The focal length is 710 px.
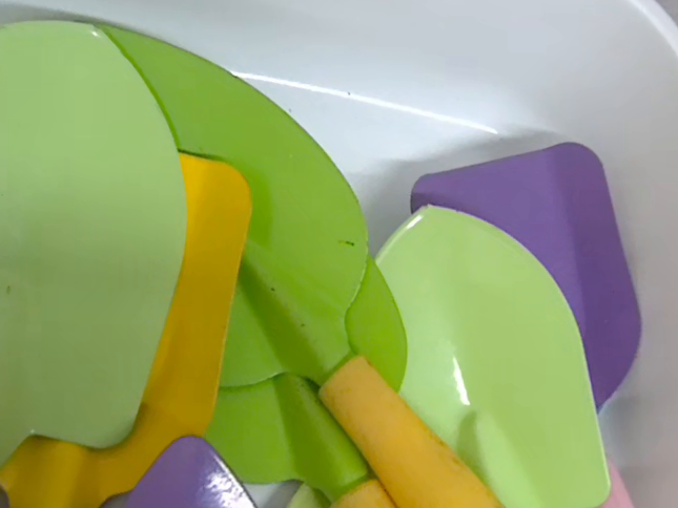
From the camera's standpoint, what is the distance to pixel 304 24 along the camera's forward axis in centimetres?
21.8

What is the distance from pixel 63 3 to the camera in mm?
202

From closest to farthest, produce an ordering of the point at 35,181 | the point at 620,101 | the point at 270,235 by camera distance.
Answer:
the point at 35,181 < the point at 270,235 < the point at 620,101

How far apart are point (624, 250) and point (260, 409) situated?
13.1 cm

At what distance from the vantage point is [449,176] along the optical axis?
23.0 centimetres

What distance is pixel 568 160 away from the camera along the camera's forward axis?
237 millimetres

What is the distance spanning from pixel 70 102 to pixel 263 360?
0.263ft

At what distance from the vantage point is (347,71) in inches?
9.26

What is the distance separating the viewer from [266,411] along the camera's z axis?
0.679 feet

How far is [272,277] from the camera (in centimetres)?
20.3

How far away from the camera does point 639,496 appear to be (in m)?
0.22

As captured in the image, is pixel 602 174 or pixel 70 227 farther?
pixel 602 174

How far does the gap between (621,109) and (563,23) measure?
0.04 m

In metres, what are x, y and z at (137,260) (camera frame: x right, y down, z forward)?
(-0.050, 0.002, 0.188)

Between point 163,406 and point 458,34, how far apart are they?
0.447 ft

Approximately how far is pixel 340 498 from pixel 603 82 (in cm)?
15.0

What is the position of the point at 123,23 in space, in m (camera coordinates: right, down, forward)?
(-0.058, -0.059, 0.210)

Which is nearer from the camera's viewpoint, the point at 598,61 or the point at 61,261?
the point at 61,261

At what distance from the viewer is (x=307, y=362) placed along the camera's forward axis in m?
0.20

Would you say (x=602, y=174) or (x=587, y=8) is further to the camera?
(x=602, y=174)

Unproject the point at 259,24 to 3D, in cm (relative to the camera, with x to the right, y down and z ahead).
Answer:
(-2.2, -6.3, 21.7)

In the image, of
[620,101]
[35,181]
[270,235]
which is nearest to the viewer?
[35,181]

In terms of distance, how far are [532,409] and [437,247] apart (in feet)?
0.18
